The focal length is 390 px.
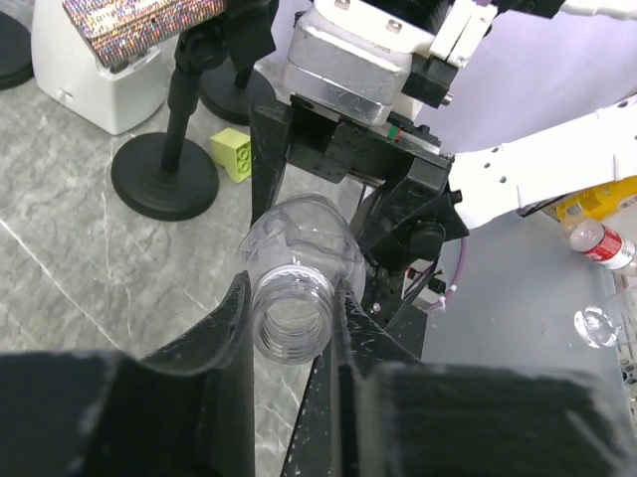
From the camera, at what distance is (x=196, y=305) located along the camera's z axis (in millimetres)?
374

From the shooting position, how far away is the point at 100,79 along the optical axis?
1.220 feet

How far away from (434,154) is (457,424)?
0.18 metres

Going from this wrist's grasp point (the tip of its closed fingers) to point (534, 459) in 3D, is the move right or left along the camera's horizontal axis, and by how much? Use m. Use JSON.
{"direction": "right", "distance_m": 0.022}

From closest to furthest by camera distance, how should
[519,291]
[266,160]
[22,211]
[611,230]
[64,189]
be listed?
1. [266,160]
2. [22,211]
3. [64,189]
4. [519,291]
5. [611,230]

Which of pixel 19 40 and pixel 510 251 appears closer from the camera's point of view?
pixel 19 40

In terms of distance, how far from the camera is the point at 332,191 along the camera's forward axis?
523mm

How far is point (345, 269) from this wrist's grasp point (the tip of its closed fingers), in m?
0.02

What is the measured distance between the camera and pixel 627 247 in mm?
687

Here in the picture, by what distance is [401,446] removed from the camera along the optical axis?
3.0cm

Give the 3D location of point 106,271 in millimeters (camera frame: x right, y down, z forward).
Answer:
(-192, 28, 354)

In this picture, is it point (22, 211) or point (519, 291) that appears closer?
point (22, 211)

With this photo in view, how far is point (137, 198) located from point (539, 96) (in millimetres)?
581

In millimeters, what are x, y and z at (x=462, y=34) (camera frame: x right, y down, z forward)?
(47, -67, 125)

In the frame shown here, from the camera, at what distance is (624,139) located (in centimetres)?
31.0

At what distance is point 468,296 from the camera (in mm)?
539

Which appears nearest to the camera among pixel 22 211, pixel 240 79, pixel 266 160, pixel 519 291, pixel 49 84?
pixel 266 160

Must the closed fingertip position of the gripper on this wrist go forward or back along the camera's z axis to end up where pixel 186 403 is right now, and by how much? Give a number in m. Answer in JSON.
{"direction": "back", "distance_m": 0.116}

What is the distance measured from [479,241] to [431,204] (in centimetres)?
28.0

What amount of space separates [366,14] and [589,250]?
74.0 centimetres

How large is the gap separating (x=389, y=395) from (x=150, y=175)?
41.6 centimetres

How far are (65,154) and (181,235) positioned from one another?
140 millimetres

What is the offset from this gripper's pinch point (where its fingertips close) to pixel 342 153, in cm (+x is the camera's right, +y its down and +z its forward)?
(2.0, -6.7, 6.9)

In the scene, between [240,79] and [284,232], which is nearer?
[284,232]

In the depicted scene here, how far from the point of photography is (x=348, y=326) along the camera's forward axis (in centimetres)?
9.8

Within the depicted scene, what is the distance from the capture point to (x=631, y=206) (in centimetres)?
68.8

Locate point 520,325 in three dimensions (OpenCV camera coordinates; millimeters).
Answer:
(293, 122, 559)
